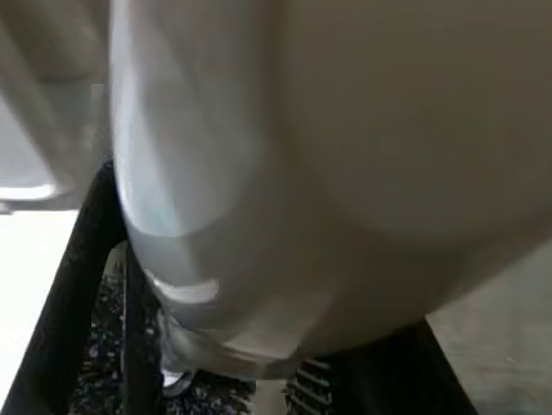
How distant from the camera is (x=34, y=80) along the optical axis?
42.0cm

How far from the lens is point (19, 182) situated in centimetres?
49.0

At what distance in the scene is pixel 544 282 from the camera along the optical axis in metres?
0.962

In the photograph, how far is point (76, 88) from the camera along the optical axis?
457 millimetres

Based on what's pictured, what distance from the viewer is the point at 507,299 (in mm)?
954

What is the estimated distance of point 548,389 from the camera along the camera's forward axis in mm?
923

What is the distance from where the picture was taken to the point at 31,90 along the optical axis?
1.379 ft

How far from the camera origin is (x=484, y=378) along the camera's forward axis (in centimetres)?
92.4

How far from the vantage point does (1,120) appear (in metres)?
0.418
